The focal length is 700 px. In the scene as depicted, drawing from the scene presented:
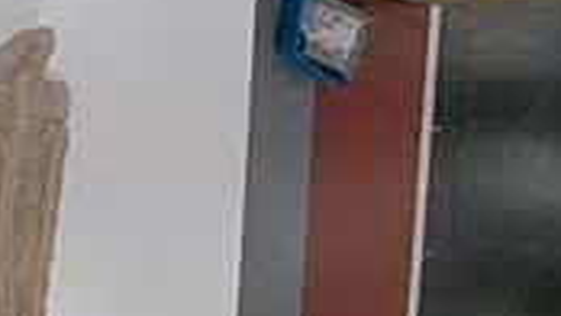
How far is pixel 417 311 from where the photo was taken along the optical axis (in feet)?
10.110

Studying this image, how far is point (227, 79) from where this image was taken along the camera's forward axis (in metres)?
0.399

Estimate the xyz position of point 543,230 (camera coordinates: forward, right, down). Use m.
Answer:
(4.717, 1.550, 0.427)

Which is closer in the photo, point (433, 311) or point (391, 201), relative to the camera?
point (391, 201)

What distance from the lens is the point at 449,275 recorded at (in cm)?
337.0

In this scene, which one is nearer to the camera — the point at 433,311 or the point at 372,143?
the point at 372,143

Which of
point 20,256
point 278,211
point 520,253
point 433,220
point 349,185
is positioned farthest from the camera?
point 520,253

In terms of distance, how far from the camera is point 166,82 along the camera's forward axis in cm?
35.7

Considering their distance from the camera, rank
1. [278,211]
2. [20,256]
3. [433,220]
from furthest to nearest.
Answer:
[433,220]
[278,211]
[20,256]

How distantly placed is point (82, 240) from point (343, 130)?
2064mm

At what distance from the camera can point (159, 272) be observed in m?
0.373

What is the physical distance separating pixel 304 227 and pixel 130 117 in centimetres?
189.0

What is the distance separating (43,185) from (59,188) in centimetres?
1.1

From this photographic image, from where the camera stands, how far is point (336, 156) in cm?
234.0

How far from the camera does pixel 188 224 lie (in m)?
0.388

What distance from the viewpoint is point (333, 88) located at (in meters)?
2.275

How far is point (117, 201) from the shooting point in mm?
340

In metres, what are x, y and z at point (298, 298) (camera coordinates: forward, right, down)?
(2.221, 0.041, 0.424)

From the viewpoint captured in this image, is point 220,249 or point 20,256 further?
point 220,249

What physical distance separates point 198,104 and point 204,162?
0.034m

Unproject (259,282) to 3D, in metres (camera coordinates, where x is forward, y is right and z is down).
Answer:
(2.011, -0.068, 0.344)

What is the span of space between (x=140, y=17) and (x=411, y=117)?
2.538 meters

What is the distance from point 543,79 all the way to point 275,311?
2.861m
